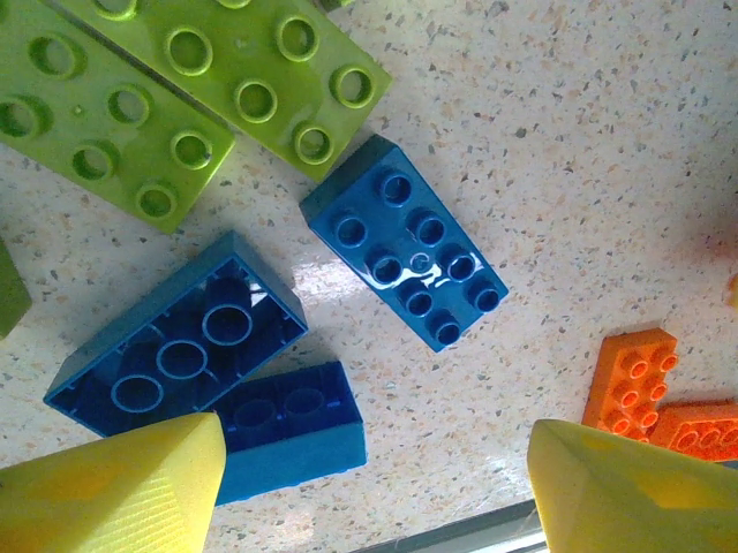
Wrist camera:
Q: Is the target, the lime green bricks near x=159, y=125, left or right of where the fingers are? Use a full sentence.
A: Horizontally, the lime green bricks near x=159, y=125 are offset from the gripper to the left.
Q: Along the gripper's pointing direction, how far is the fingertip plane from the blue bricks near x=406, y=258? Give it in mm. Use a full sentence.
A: Moving straight along its axis, the tool tip reaches the level of the blue bricks near x=406, y=258 after 50 mm.
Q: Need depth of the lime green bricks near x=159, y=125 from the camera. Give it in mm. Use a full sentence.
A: From the viewpoint of this photo, the lime green bricks near x=159, y=125 are 105 mm away.
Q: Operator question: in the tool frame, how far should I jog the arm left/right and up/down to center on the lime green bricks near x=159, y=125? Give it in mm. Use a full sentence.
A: The in-plane displacement from the gripper axis to the lime green bricks near x=159, y=125 amounts to 52 mm to the left and 57 mm up.
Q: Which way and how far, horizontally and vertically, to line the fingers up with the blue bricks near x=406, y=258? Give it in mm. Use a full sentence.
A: To aim the arm at the blue bricks near x=406, y=258, jog it 9 mm to the right and 18 mm up.
